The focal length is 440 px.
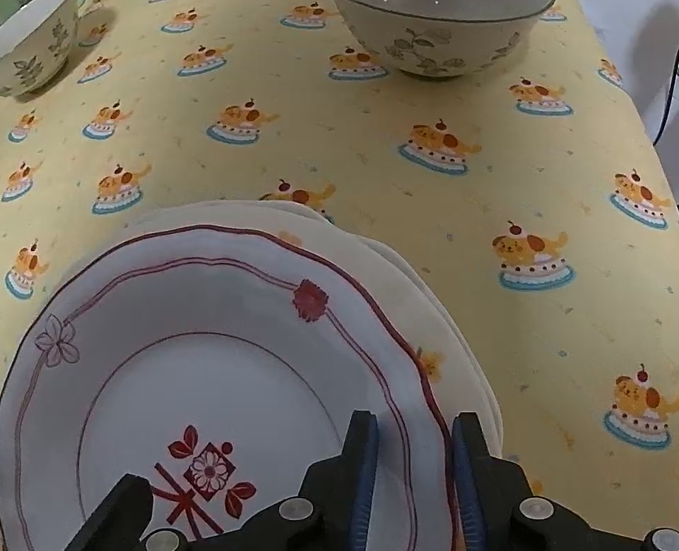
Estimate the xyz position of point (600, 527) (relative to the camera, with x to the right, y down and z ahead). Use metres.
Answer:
(0.105, 0.103, 0.133)

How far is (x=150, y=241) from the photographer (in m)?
0.150

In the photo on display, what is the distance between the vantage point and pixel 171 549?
6.4 cm

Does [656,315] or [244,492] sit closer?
[244,492]

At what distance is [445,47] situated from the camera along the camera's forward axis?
18.5 centimetres

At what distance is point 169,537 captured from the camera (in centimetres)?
6.7

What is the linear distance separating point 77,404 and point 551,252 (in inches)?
8.50

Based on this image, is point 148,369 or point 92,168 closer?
point 148,369

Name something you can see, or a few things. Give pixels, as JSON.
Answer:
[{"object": "large bowl", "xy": [439, 10]}]

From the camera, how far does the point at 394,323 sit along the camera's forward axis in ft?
0.410

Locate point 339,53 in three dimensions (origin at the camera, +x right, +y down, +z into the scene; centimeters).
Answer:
(-0.5, -14.7, 26.2)

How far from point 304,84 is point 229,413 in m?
0.198

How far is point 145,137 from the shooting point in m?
0.252

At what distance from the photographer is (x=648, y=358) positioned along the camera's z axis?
0.524 feet

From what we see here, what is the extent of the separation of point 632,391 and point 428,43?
187 mm

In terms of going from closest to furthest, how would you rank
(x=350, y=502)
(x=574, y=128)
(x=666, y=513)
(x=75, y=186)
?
(x=350, y=502)
(x=666, y=513)
(x=574, y=128)
(x=75, y=186)

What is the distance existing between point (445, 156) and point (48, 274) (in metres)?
0.236

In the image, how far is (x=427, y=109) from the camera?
0.232 metres
